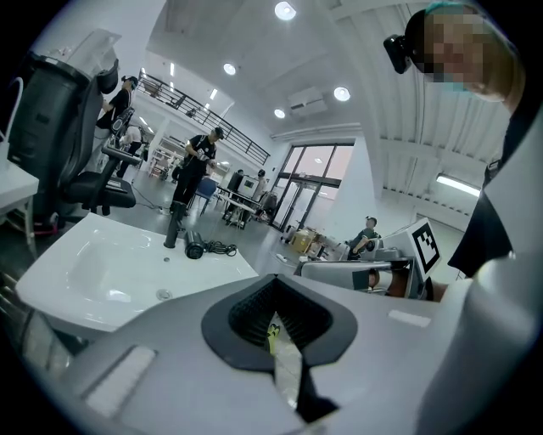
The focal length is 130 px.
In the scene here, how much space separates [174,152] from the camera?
374.2cm

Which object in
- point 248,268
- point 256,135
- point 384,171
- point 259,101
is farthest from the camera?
point 256,135

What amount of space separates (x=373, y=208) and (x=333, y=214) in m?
1.146

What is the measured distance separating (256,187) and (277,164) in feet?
11.837

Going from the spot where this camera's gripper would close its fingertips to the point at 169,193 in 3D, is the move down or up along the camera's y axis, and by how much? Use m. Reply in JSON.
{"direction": "up", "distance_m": 0.561}

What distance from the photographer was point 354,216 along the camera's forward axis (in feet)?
10.674

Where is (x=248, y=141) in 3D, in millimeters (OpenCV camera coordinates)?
(-1154, -3340, 5399)

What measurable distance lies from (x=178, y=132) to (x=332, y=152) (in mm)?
5864

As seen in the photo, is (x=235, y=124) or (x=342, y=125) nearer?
(x=342, y=125)

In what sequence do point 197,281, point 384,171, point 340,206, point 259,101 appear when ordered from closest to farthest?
point 197,281 → point 384,171 → point 340,206 → point 259,101

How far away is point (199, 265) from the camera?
0.417m

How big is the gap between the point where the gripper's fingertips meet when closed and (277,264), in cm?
209.8

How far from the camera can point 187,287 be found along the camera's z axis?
307 mm

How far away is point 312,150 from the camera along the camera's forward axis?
202.55 inches

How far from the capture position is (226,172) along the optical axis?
5324mm

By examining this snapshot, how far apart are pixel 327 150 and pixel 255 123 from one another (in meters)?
3.490

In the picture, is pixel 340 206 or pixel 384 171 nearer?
pixel 384 171

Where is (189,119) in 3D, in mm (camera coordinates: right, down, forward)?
(-3073, -3476, 3575)

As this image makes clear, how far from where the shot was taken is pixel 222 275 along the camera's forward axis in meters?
0.432

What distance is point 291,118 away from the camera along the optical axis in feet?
15.552

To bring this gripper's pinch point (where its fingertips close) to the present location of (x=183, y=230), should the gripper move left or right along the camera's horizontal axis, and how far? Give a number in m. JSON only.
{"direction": "left", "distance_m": 0.291}

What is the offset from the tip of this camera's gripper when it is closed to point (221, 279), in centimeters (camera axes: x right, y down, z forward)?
(-19.1, 18.4, 30.0)

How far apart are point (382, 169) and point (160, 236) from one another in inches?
126.11

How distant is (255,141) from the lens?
561.1 cm

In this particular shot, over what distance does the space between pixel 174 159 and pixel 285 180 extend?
455.1 cm

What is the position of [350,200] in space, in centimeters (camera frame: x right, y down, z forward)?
(228.4, -37.6, 342.1)

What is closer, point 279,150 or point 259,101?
point 259,101
